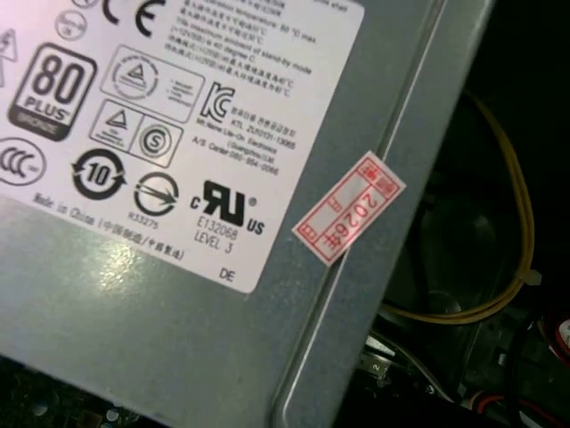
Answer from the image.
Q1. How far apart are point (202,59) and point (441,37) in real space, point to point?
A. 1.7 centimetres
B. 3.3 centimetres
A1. B

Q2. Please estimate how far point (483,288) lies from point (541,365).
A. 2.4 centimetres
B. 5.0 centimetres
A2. B

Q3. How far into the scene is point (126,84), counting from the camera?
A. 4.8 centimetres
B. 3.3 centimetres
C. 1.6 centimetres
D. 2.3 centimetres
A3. A

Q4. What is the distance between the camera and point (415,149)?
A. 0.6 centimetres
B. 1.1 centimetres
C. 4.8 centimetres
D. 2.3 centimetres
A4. C

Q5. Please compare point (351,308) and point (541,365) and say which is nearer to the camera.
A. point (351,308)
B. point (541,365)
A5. A

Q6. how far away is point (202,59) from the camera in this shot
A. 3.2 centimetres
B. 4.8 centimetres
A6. B

